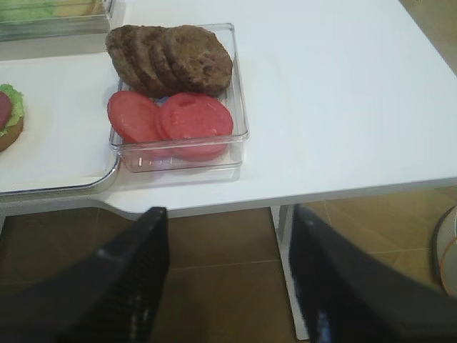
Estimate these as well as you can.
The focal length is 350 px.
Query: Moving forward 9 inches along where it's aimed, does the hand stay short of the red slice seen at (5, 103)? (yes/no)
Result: Yes
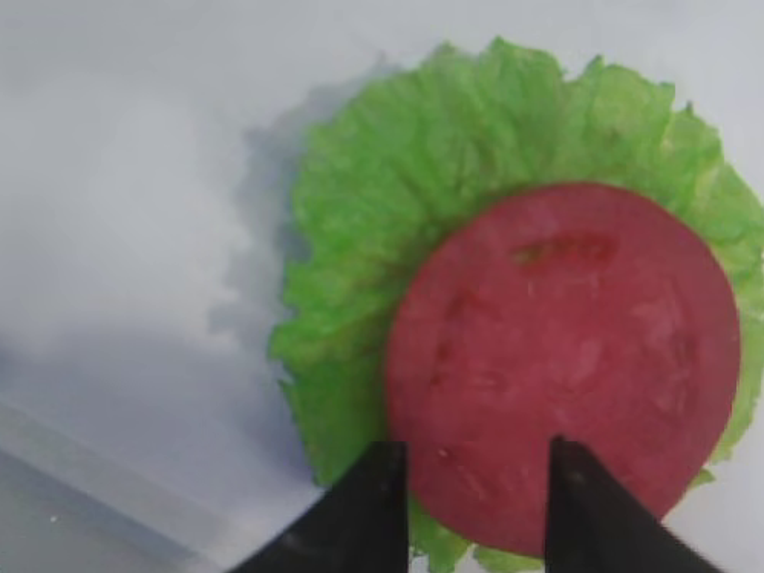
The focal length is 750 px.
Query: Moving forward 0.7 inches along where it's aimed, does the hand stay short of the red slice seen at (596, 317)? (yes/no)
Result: Yes
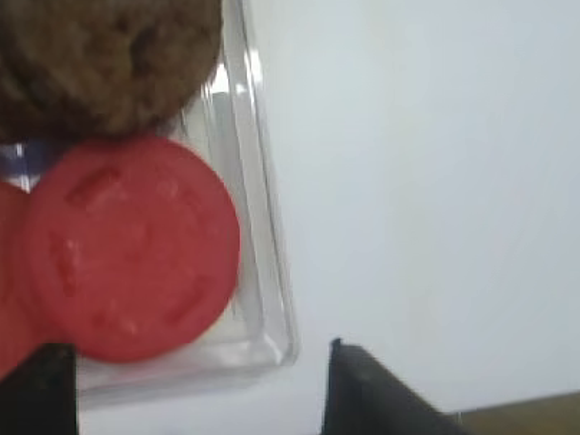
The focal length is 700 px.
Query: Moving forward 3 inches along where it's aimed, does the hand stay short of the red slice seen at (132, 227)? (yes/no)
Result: Yes
